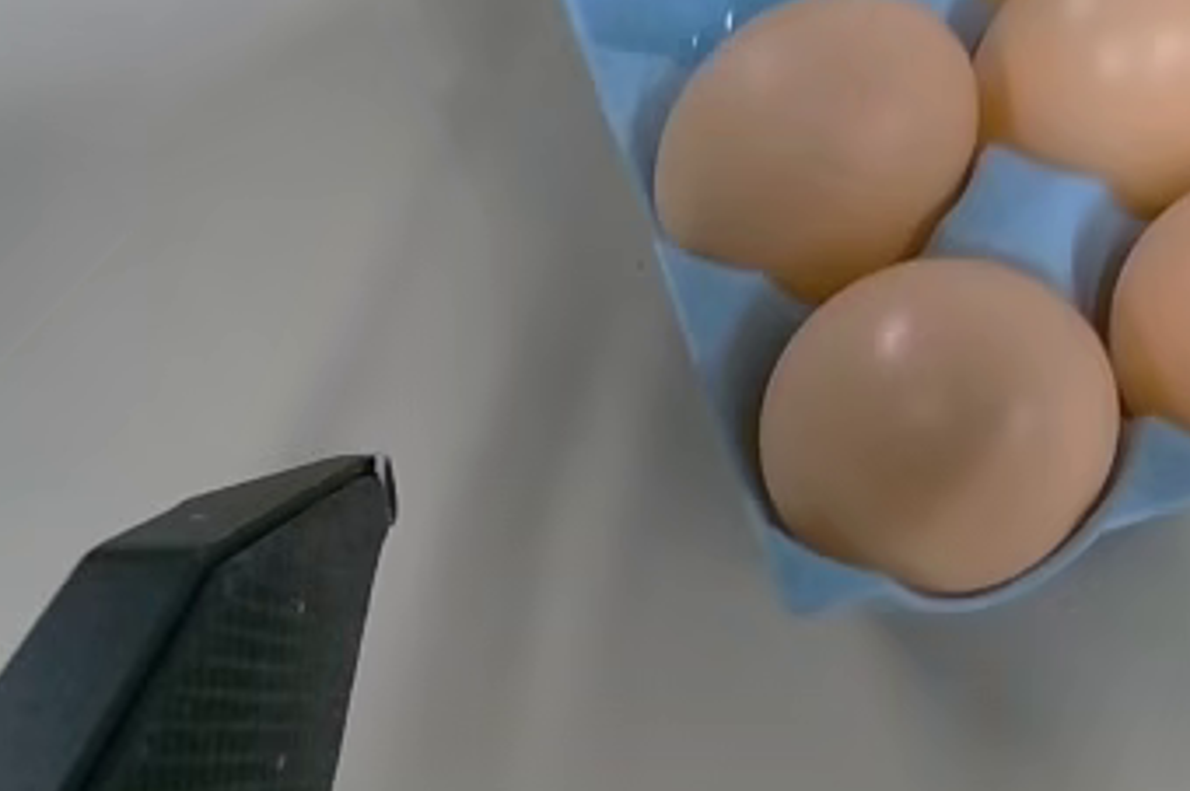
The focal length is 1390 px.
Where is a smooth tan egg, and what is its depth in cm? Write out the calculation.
Position in the image: (939, 425)
Opposite edges: (781, 361), (1103, 479)
Span in the image = √((1103 - 781)² + (479 - 361)²) = 343 px
Physical span ≈ 2.8 cm
Depth = focal length · physical span / span in the image = 1390 · 2.8 / 343 = 11.3 cm
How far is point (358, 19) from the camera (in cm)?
19.9
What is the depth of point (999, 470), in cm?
10.8
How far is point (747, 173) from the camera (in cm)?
13.0
